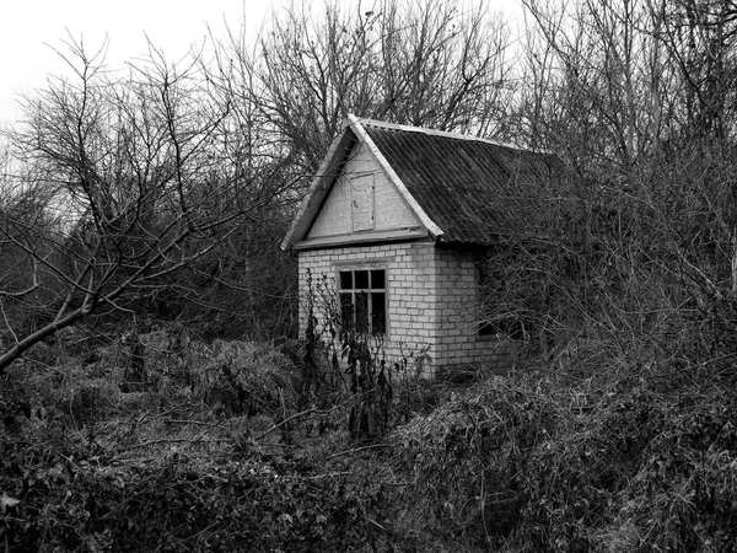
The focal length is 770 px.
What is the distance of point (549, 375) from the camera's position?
631cm

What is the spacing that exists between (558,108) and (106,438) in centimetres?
930

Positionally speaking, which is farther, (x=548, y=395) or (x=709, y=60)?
(x=709, y=60)

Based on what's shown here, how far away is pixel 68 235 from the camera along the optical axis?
16.9ft

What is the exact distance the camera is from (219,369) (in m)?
9.48

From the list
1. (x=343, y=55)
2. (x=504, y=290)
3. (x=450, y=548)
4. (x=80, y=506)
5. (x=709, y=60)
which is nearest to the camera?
(x=80, y=506)

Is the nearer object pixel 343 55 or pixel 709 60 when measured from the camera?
pixel 709 60

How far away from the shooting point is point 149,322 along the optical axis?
11500 mm

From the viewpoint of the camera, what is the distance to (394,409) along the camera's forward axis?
777 cm

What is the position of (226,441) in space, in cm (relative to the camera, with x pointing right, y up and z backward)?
(-88, -102, -474)

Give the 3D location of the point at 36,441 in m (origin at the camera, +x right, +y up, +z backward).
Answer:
(-1.86, -0.93, -4.31)

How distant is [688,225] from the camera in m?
6.48

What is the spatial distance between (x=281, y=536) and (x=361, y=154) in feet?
29.4

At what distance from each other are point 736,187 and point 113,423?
17.8 ft

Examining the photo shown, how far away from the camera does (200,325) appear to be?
1424 cm

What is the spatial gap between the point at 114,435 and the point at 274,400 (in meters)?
4.00

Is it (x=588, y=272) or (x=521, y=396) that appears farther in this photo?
(x=588, y=272)

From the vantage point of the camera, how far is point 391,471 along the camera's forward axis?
536 centimetres

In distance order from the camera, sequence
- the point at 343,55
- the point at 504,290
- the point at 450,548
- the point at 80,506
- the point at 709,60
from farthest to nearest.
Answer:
1. the point at 343,55
2. the point at 504,290
3. the point at 709,60
4. the point at 450,548
5. the point at 80,506

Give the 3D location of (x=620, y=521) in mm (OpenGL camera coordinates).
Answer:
(1413, -1372, -4301)

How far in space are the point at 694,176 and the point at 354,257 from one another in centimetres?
633

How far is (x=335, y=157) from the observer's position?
12734 millimetres

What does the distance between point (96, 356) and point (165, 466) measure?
7123mm
